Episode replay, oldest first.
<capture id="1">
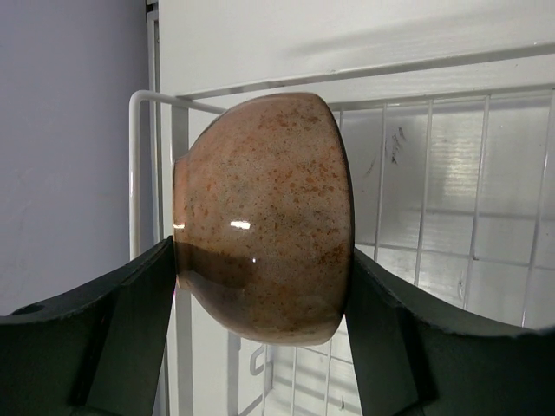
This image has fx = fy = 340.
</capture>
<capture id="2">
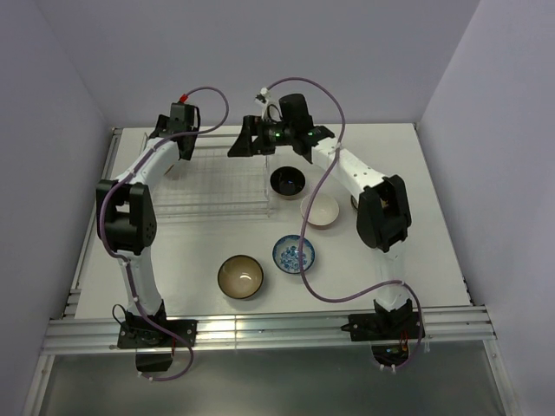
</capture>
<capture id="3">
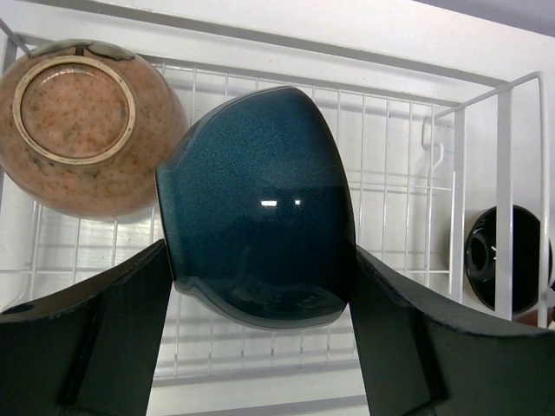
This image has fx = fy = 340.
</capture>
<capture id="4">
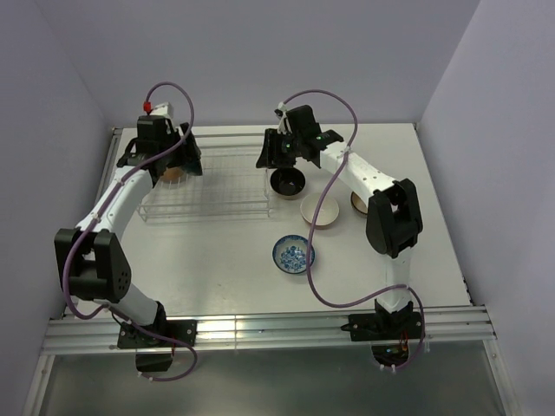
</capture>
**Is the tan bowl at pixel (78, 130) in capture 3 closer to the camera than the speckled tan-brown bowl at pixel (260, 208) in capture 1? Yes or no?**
No.

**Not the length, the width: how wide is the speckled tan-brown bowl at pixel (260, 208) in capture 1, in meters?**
0.067

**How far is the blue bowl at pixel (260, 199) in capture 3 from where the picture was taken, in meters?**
0.115

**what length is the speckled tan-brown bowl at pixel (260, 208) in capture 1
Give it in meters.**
0.098

